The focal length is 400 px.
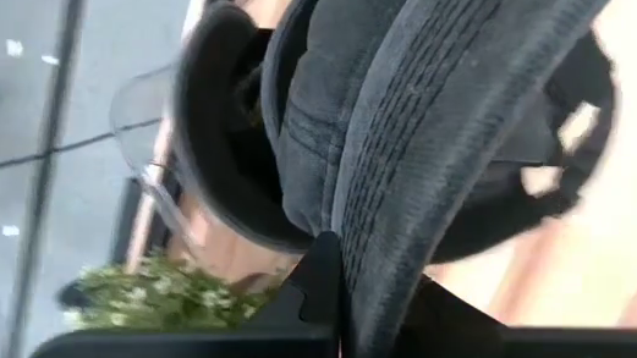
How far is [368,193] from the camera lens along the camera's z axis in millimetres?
87

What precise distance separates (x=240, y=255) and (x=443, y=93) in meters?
0.335

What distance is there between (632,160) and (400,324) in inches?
12.68

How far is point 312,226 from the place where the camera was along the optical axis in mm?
140

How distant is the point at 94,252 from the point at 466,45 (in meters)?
1.731

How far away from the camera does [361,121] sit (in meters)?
0.105

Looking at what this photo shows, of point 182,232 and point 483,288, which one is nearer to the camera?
point 483,288

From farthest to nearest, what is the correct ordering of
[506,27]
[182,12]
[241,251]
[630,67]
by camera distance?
[182,12]
[241,251]
[630,67]
[506,27]

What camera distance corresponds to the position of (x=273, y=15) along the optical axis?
0.344m

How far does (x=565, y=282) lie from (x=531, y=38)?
32.8 centimetres

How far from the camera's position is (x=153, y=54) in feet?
4.359

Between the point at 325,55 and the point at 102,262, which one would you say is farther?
the point at 102,262

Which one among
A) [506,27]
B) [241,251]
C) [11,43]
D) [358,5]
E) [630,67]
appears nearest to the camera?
[506,27]

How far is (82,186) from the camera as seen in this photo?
1.483m

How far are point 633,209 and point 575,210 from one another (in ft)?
0.129

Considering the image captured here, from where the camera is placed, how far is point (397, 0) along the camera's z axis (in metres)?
0.109

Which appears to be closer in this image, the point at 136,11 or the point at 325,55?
the point at 325,55

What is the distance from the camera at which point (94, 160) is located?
145.2 cm

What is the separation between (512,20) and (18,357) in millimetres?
2282

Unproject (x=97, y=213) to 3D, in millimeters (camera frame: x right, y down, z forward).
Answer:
(-845, 131, 1483)

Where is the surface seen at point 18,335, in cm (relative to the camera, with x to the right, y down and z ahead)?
(-131.4, 68.6, 168.2)

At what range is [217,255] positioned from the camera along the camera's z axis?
0.388 meters

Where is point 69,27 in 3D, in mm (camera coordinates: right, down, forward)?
(-895, -544, 1397)
